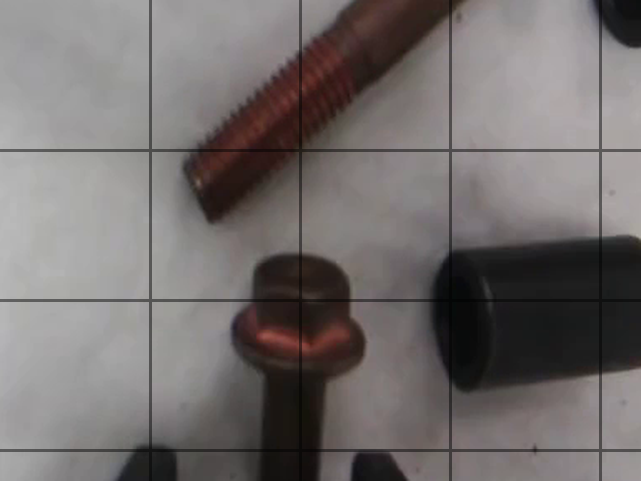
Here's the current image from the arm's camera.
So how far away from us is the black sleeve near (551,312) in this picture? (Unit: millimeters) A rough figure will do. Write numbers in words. One hundred twelve millimetres.
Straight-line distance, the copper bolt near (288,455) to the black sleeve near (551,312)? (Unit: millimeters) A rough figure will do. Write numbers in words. Forty millimetres.
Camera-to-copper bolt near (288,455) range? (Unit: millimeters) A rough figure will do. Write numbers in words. One hundred eight millimetres.
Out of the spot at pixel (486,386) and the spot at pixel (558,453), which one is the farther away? The spot at pixel (558,453).
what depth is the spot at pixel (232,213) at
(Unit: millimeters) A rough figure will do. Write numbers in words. One hundred thirteen millimetres.
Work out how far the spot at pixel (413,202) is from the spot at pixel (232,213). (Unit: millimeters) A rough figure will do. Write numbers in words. Twenty-seven millimetres.
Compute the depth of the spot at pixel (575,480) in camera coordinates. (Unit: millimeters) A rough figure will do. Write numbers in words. One hundred forty millimetres.
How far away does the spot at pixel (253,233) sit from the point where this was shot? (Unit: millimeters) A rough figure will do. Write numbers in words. One hundred fourteen millimetres.
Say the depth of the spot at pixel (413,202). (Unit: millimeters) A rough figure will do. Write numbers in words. One hundred twenty-one millimetres.
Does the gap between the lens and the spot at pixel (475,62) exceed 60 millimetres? Yes.
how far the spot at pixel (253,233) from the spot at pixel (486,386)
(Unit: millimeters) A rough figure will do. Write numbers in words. Thirty-eight millimetres.
